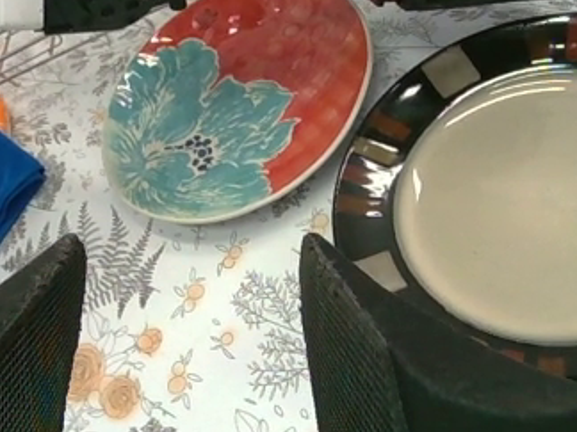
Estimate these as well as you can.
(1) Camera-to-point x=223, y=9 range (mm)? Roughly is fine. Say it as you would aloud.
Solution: Five hundred forty-seven millimetres
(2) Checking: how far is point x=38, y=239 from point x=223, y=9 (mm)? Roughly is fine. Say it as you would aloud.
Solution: Two hundred thirty-seven millimetres
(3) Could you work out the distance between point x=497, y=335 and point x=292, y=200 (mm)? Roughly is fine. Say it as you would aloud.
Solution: One hundred fifty-eight millimetres
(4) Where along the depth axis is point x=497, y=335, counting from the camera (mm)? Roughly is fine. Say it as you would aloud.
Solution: Three hundred sixty-one millimetres
